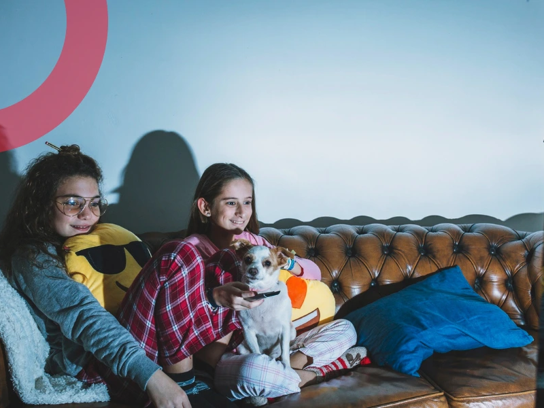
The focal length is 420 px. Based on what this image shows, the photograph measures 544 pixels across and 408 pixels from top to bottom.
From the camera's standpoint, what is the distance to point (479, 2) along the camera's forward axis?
2165mm

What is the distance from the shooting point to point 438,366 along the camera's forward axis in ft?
4.78

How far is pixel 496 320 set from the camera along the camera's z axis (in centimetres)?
165

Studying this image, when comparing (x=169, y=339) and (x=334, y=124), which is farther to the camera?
(x=334, y=124)

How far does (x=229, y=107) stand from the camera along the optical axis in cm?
214

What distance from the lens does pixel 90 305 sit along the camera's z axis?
1.26m

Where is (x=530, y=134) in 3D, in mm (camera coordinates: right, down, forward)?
(1456, -390, 2246)

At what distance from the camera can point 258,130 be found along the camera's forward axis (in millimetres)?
2160

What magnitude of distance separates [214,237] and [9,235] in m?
0.68

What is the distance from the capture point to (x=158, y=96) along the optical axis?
212cm

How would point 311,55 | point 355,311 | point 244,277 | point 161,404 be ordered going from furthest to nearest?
point 311,55 → point 355,311 → point 244,277 → point 161,404

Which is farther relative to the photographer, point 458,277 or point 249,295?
point 458,277

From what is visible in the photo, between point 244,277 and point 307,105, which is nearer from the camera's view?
point 244,277

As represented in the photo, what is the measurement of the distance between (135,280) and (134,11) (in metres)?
1.38

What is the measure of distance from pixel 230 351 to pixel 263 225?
874 millimetres

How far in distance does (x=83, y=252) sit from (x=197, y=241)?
1.23 ft

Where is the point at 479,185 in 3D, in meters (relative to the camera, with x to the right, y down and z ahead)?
(1.17, -0.10, 2.27)

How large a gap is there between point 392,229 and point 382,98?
71 cm

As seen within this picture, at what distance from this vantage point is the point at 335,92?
7.16 feet

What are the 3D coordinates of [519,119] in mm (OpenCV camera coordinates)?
(1391, -476, 2240)

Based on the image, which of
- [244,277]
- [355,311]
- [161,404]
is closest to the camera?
[161,404]

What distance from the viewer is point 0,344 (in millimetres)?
1179

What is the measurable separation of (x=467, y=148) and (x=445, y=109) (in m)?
0.25
